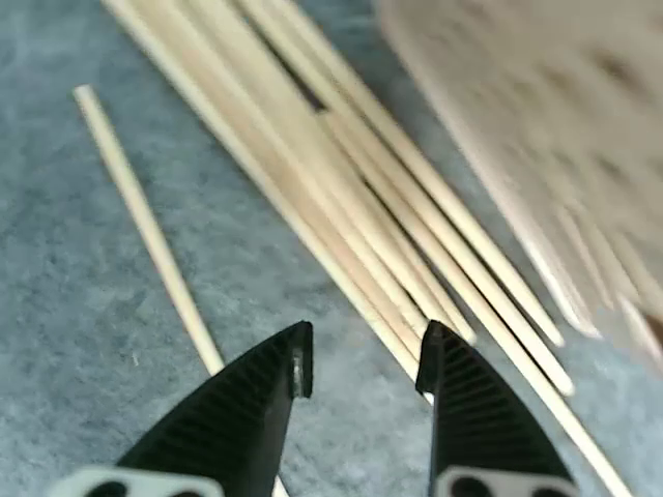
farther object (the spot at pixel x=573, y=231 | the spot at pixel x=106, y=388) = spot at pixel x=106, y=388
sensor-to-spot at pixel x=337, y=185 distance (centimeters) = 15.1
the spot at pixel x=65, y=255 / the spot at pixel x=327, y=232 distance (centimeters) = 8.7
